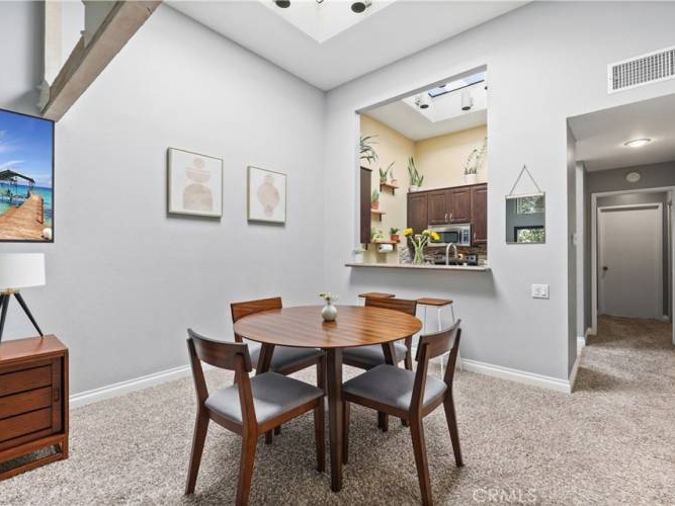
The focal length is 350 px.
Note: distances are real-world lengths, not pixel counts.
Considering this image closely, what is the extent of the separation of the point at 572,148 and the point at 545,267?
3.85 ft

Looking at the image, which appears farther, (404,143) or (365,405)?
(404,143)

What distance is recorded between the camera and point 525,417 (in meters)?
2.37

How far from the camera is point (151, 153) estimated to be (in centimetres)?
298

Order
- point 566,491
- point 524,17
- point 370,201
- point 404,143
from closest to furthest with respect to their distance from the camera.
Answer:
1. point 566,491
2. point 524,17
3. point 370,201
4. point 404,143

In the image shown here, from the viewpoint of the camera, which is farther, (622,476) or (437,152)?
(437,152)

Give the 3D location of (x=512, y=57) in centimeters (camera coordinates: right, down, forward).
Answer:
(158, -176, 307)

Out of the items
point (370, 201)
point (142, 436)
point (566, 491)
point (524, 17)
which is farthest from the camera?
point (370, 201)

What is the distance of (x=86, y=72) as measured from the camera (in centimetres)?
184

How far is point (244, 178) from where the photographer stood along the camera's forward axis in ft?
11.9

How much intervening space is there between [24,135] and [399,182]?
15.7 feet

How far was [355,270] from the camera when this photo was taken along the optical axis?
4253 millimetres

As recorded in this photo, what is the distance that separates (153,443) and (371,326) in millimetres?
1486

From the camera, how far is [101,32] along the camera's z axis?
5.01 ft

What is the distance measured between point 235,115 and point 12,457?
10.1 feet

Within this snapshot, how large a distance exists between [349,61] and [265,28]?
3.18 ft

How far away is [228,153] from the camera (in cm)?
348

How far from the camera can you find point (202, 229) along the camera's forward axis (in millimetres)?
3298

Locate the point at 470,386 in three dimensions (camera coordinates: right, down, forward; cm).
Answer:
(115, 115, 295)

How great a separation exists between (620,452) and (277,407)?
1.98 meters

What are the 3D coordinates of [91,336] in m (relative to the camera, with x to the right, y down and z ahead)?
(-1.85, 0.63, 2.67)

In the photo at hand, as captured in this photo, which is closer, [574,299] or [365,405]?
[365,405]

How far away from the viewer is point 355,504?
1.57 metres
